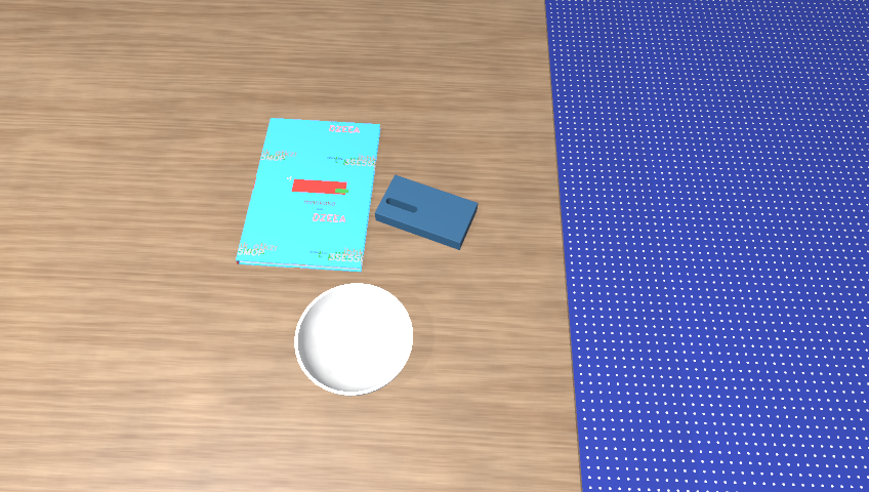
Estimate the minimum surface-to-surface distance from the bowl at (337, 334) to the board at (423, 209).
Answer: 4 inches
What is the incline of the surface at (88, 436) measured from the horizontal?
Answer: 0°
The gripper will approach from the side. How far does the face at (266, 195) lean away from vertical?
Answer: 90°
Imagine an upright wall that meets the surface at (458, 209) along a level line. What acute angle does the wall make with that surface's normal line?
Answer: 0°
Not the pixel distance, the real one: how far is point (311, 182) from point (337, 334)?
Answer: 7 inches
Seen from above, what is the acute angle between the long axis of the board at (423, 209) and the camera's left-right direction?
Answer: 22°
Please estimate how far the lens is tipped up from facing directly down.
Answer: 29°
